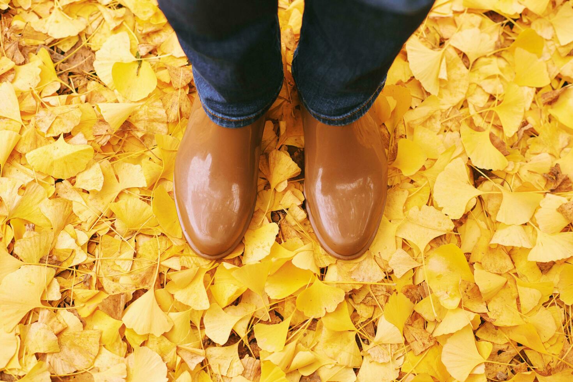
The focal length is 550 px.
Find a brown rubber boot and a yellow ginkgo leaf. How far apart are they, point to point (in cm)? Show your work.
Brown rubber boot: at (216, 183), depth ≈ 63.4 cm
Yellow ginkgo leaf: at (61, 158), depth ≈ 65.9 cm
Difference in the image plane ≈ 19.0 cm
Depth difference = 65.9 - 63.4 = 2.5 cm
Distance = sqrt(difference in the image plane^2 + depth difference^2) = sqrt(19.0^2 + 2.5^2) = 19.2 cm
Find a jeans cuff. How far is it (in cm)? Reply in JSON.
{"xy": [336, 117], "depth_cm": 56.5}
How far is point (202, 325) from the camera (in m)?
0.649
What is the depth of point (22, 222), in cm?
66.2
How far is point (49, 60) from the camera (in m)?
0.727
